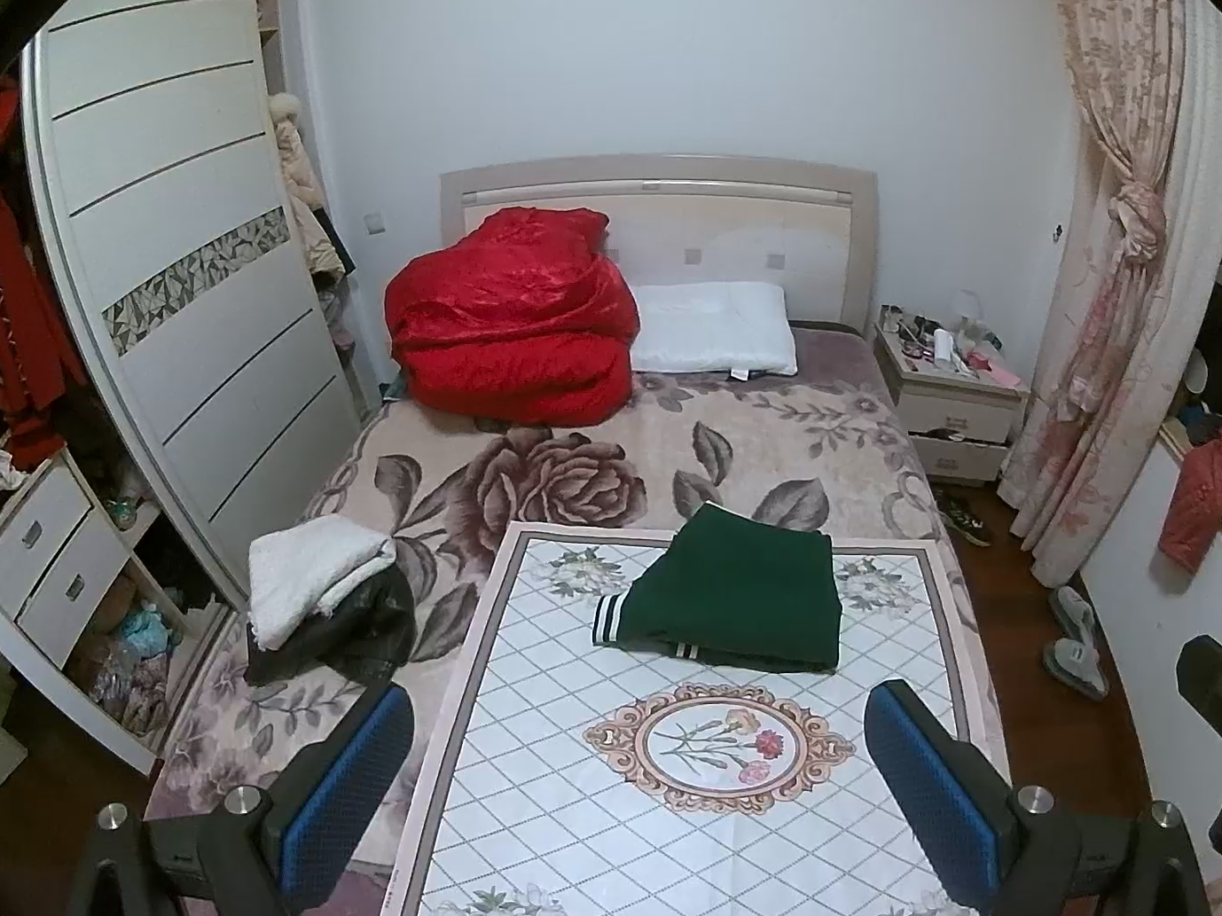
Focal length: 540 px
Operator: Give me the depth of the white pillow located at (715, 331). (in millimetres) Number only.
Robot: 1388
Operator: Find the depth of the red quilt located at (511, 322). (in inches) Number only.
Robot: 44.0
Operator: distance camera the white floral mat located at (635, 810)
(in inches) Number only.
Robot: 23.6
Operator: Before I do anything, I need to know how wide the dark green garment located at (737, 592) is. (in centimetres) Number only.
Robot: 30.6
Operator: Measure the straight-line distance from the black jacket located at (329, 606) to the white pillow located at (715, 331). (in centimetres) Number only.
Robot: 114.0
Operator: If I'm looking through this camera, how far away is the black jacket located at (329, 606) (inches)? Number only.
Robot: 30.3
